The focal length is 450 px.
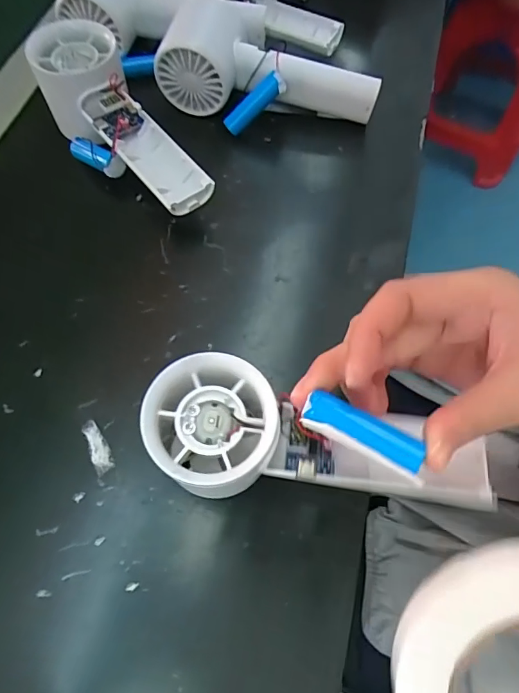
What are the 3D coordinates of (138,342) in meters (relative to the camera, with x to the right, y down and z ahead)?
(-0.071, -0.002, 0.263)

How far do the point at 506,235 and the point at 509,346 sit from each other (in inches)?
71.51

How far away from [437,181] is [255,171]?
4.414 feet

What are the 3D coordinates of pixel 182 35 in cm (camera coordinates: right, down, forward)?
(-6.0, -23.9, 34.5)

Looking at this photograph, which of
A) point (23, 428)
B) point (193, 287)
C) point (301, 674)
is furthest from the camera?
point (193, 287)

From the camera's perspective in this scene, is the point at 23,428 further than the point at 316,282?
No

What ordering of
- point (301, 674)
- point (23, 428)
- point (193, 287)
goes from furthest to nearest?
point (193, 287)
point (23, 428)
point (301, 674)

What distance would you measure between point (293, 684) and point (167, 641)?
58 mm

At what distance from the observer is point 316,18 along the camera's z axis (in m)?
0.349

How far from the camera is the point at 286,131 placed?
34.0 cm

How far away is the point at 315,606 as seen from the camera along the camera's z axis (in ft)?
0.687

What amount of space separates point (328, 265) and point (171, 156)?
12.4 cm

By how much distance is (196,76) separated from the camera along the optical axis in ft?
1.029

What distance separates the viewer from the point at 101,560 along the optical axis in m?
0.213

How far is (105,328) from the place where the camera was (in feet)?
0.867

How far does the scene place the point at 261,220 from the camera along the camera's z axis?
0.299 metres

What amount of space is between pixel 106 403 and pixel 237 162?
0.635ft

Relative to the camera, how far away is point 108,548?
215 millimetres

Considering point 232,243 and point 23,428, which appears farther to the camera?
point 232,243

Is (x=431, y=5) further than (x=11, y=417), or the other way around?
(x=431, y=5)

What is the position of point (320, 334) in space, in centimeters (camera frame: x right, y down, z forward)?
(3.7, -0.7, 27.0)

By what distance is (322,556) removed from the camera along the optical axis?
0.710 ft

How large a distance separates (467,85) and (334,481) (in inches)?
57.46
